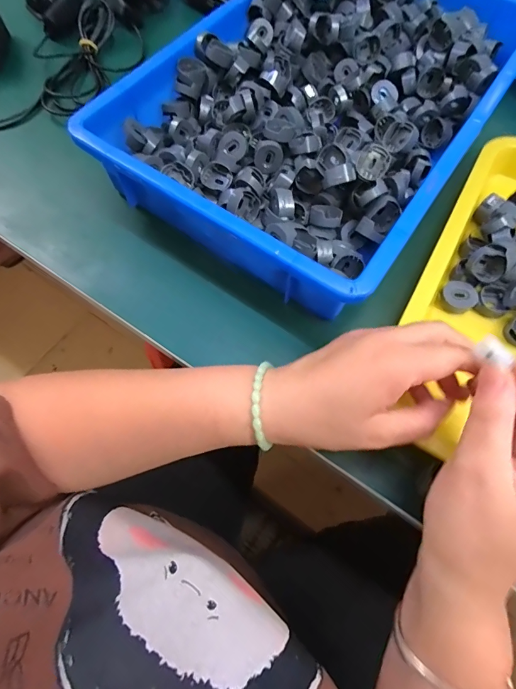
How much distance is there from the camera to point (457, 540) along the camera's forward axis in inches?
7.96

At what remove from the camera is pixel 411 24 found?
1.220 ft

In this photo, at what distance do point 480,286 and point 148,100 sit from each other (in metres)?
0.352

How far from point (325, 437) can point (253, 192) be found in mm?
211

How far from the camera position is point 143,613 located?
220mm

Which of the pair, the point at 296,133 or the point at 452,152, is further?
the point at 296,133

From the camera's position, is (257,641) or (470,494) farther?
(257,641)

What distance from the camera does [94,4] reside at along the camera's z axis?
436mm

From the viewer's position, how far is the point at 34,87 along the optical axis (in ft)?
1.405

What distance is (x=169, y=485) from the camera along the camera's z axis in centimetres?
49.1

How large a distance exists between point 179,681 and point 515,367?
242 mm

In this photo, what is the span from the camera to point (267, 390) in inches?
9.26

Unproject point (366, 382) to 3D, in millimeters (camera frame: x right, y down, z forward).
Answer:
(62, 20, 213)

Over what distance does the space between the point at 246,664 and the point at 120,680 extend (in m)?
0.072

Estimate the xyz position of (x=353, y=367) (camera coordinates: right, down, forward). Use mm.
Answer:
(56, 12, 217)

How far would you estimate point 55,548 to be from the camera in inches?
8.21

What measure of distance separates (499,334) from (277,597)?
0.410 m

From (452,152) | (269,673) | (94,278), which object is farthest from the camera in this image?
(94,278)

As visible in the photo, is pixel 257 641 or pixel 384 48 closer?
pixel 257 641

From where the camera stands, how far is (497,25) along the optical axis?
380 mm

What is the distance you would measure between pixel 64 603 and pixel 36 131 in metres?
0.434

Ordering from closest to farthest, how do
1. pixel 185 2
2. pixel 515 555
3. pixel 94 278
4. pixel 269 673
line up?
pixel 515 555
pixel 269 673
pixel 94 278
pixel 185 2

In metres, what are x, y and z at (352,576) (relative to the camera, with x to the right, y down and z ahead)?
(0.115, 0.280, 0.474)
